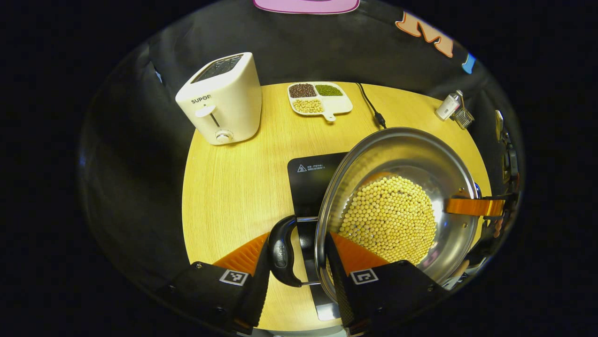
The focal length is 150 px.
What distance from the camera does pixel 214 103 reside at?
18.7 centimetres

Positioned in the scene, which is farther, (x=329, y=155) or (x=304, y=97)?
(x=304, y=97)

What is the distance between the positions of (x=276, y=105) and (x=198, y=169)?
0.823ft

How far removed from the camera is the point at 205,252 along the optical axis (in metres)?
0.188

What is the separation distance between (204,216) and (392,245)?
0.312 metres

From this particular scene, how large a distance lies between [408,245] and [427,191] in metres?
0.108

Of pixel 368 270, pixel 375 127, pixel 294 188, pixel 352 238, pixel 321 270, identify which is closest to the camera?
pixel 368 270

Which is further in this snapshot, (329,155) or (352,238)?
(329,155)

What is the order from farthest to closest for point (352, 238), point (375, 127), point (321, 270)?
point (375, 127), point (352, 238), point (321, 270)

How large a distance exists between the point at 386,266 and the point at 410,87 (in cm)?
66.3

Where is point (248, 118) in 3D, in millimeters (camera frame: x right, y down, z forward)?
(-93, -104, 253)

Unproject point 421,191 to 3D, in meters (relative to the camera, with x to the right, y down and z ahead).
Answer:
(0.208, 0.042, 0.189)

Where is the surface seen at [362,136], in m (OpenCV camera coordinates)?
(0.143, -0.083, 0.310)

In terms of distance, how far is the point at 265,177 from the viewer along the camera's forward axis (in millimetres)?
261

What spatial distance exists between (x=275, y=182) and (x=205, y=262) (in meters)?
0.221

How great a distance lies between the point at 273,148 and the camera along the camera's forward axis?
0.289 m

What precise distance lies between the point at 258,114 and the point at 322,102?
0.521 ft

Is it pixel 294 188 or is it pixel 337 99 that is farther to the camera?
pixel 337 99

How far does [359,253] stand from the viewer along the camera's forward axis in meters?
0.090

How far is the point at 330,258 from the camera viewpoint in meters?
0.092

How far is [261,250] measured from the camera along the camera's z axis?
4.07 inches

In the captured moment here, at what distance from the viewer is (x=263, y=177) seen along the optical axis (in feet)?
0.857

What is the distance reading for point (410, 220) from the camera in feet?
0.562
